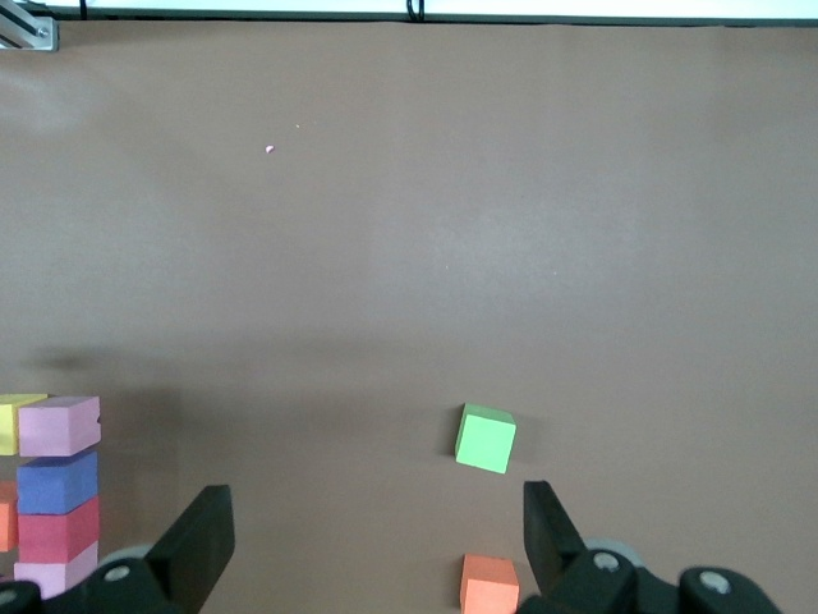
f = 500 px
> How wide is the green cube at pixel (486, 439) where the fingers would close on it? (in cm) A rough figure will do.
Roughly 7 centimeters
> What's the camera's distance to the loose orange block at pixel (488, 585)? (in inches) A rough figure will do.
Roughly 23 inches
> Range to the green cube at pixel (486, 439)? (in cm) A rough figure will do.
Roughly 58 centimeters
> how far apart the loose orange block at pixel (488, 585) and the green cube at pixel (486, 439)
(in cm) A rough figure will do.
Roughly 18 centimeters
